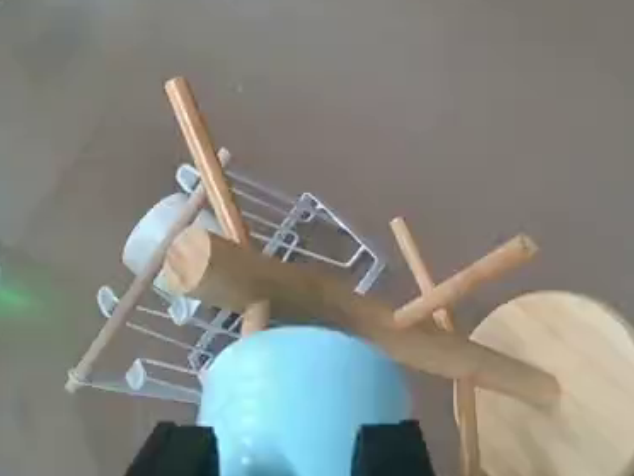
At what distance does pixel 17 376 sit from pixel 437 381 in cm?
70.8

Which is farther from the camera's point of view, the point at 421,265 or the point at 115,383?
the point at 115,383

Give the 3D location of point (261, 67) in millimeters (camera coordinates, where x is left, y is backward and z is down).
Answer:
(68, -822, -212)

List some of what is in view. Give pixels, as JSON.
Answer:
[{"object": "blue IKEA cup", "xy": [288, 468]}]

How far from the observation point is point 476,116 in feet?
1.938

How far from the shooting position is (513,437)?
0.472 metres

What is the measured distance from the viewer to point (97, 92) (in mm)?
1095

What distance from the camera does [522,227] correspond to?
53.0 cm

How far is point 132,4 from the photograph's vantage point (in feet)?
3.637

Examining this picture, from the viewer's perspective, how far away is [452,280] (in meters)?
0.277

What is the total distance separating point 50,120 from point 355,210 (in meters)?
0.763

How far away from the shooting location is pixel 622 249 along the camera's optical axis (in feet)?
1.551

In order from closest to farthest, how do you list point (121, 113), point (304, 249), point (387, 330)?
point (387, 330) → point (304, 249) → point (121, 113)

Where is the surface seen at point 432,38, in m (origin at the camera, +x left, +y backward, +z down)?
(-0.115, -0.655, -0.198)

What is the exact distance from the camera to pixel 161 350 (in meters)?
0.772

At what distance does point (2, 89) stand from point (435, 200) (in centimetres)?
113.3

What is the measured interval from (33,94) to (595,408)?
1175mm

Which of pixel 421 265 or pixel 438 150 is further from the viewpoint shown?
pixel 438 150
